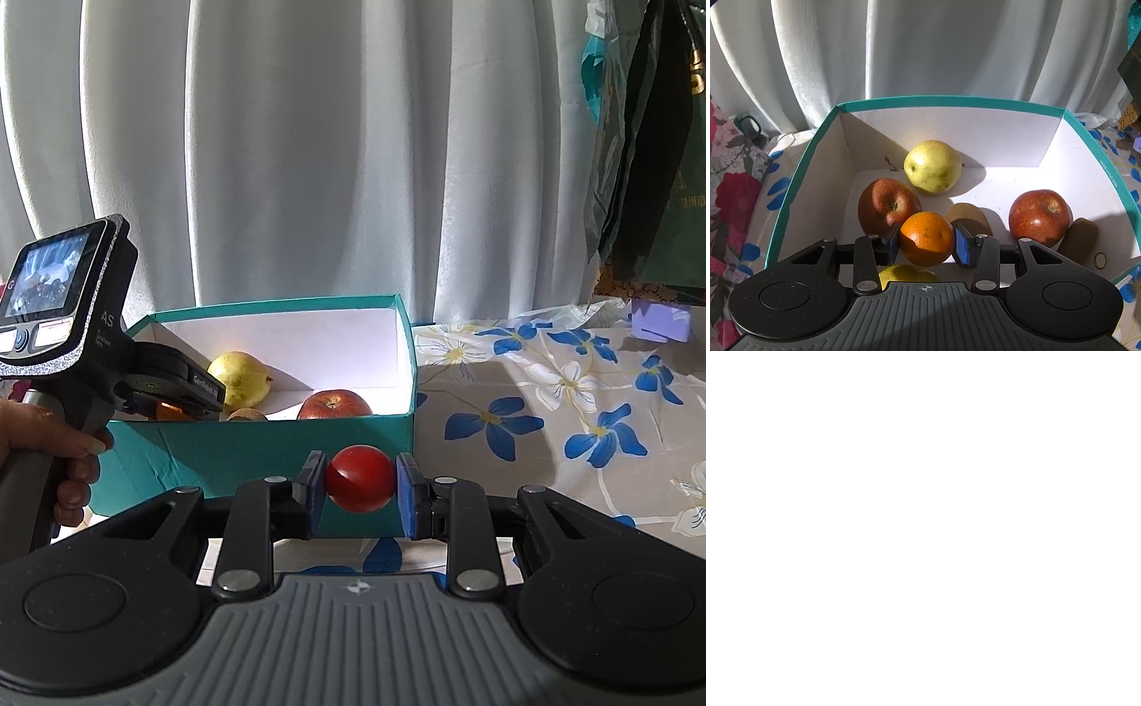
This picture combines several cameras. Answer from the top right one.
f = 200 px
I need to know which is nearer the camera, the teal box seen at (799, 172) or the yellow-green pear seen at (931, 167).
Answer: The teal box.
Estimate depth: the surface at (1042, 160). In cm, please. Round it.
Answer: About 27 centimetres.
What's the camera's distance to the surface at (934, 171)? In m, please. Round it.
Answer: About 0.21 metres.
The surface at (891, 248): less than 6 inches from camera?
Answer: Yes.
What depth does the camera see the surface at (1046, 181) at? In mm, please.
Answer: About 264 millimetres.
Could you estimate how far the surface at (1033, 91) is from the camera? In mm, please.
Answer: About 365 millimetres.
